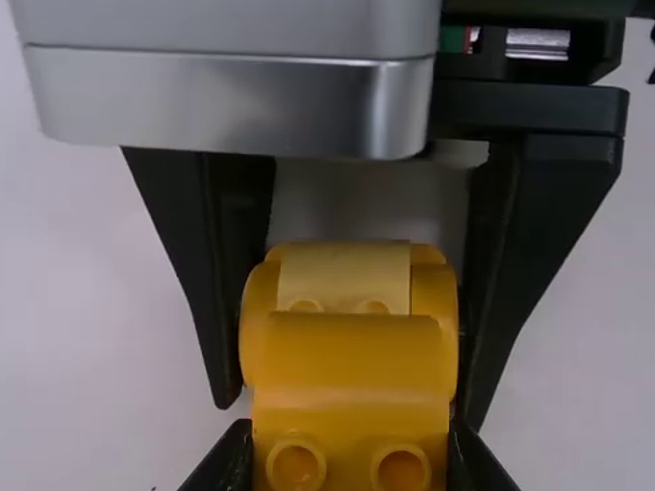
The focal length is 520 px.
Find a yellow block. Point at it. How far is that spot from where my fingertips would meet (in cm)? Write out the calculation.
Where the fingertips would meet: pixel (340, 450), depth ~ 9.5 cm
Yellow block: pixel (350, 368), depth ~ 8.8 cm
Ahead = object depth - fingertip depth = 8.8 - 9.5 = -0.7 cm
Right of the fingertips ~ 0.2 cm
Down from the fingertips ~ -1.6 cm
Straight-line distance = sqrt(ahead**2 + right**2 + down**2) = sqrt((-0.7)**2 + 0.2**2 + (-1.6)**2) = 1.8 cm
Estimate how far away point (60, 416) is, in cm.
16.6
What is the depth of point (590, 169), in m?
0.100
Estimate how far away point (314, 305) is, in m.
0.113
